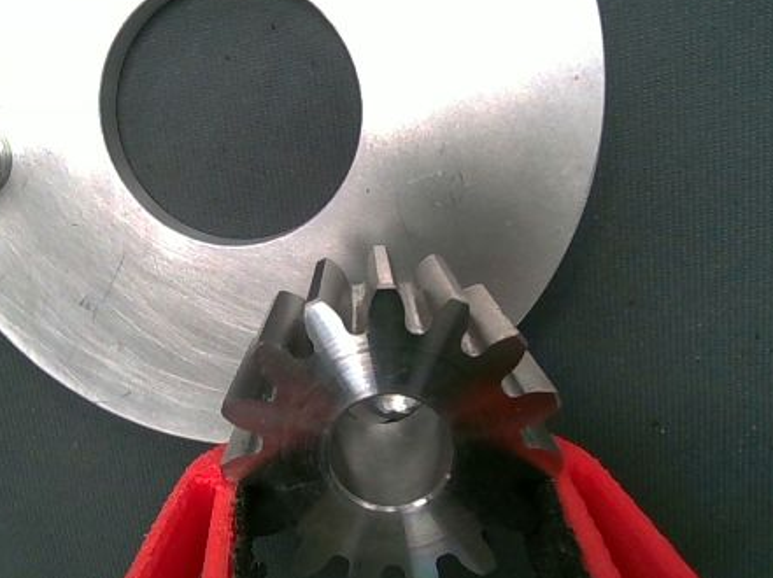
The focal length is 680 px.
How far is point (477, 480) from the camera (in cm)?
8.2
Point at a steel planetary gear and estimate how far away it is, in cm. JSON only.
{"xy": [368, 382], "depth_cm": 7.8}
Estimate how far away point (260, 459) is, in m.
0.081
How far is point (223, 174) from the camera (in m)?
0.132
